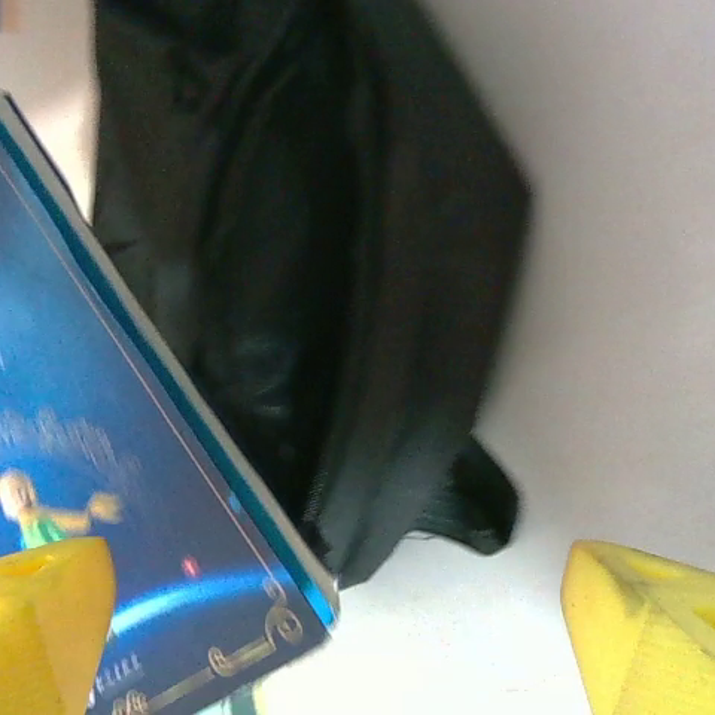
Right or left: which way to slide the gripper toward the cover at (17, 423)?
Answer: left
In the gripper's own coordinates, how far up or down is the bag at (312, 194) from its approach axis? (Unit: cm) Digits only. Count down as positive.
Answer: -2.3
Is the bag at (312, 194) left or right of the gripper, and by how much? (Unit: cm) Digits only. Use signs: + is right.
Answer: -1.1
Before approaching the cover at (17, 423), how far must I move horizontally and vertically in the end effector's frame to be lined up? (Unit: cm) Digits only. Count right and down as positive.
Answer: (-9.6, 2.4)
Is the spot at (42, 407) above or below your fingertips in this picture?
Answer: above
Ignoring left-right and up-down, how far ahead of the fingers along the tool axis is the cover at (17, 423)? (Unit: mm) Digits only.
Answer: 77
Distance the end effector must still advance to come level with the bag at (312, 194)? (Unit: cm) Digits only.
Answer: 18.0
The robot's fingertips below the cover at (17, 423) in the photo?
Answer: yes
